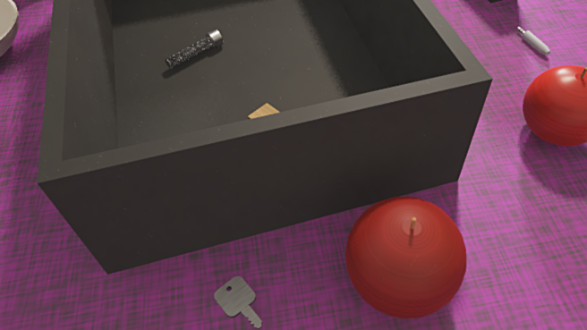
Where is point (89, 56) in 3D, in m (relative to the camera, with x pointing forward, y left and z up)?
(0.441, 0.180, 0.096)

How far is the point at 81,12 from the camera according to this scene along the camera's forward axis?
45.1cm

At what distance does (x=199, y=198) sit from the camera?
348 mm

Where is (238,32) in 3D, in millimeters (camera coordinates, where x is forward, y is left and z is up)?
(570, 64, 155)

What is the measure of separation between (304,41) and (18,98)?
1.011 feet

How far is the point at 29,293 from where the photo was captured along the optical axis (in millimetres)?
385

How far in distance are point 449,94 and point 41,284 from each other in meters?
0.34

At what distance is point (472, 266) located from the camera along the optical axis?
0.38m

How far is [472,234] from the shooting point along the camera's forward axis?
392 millimetres

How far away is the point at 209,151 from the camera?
314 millimetres

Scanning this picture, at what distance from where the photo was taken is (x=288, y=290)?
1.225 ft

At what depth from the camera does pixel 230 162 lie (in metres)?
0.33

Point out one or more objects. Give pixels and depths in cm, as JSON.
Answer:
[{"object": "plug", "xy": [534, 42], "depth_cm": 52.5}, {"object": "key", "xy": [238, 300], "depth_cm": 36.7}, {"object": "bolt", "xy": [196, 48], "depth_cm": 53.6}]
